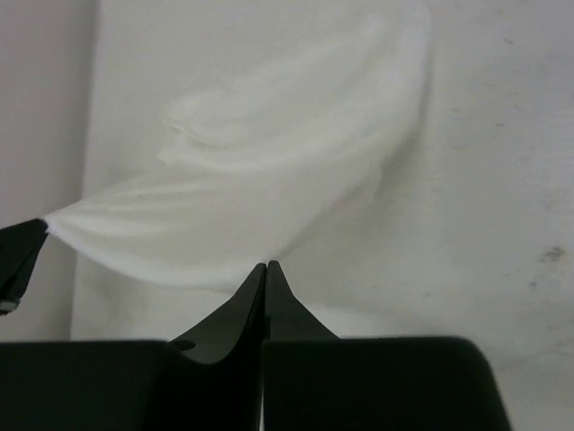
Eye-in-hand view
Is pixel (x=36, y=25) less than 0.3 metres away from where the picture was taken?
nope

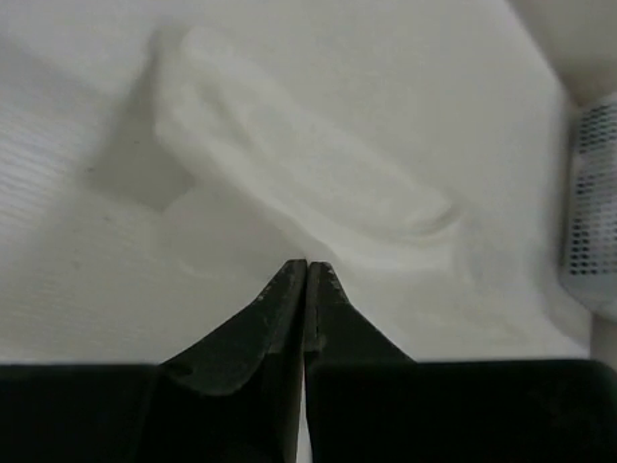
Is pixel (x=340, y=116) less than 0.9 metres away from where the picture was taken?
yep

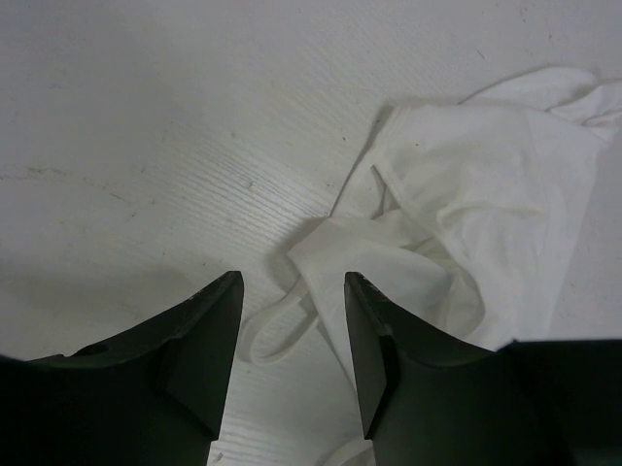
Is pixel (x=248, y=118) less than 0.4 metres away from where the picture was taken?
yep

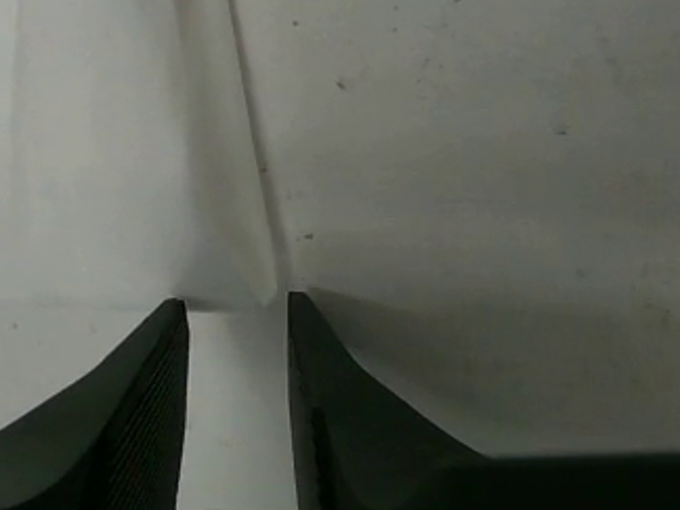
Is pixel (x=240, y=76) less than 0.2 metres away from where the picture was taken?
yep

